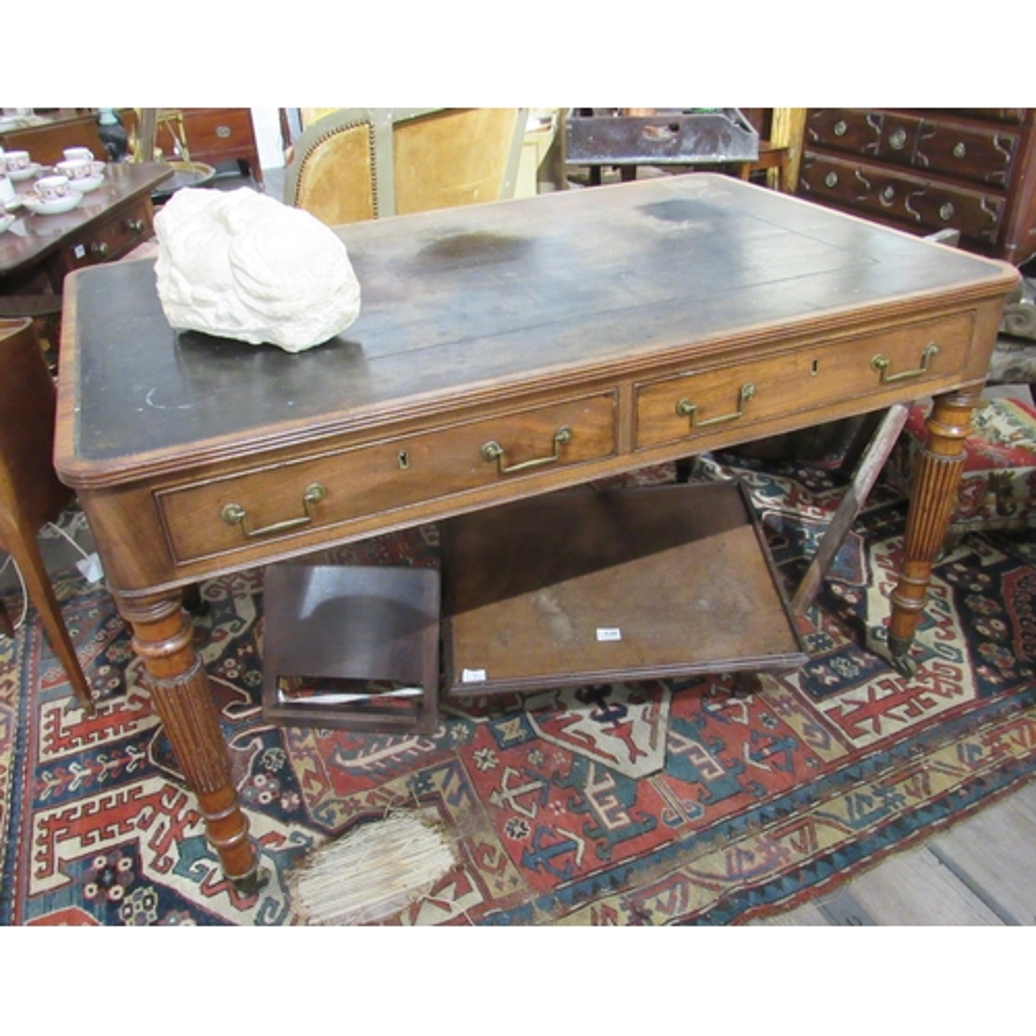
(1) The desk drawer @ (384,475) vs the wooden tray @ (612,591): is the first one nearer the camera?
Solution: yes
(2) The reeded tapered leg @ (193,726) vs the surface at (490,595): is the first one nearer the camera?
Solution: yes
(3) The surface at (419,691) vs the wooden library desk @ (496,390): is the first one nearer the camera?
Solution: no
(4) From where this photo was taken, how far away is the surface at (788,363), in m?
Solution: That's 1.933m.
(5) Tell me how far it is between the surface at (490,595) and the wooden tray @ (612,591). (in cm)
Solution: 22.6cm
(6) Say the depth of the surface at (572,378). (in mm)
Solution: It's roughly 1770mm from the lens.
